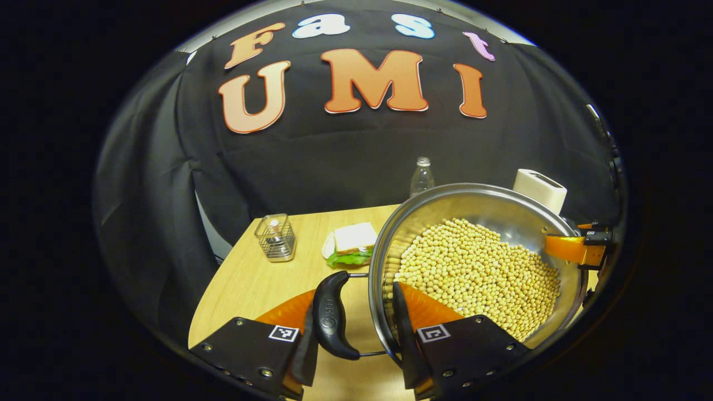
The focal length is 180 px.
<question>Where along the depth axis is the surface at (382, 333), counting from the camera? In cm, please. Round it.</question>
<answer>8</answer>
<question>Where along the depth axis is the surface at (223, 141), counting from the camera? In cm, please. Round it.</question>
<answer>51</answer>
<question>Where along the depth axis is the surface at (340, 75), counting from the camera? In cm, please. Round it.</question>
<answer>41</answer>
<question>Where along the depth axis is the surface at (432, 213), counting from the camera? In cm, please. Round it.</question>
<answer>20</answer>
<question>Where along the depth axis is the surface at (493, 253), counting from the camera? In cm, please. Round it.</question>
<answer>17</answer>
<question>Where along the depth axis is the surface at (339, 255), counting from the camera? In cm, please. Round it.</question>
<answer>36</answer>
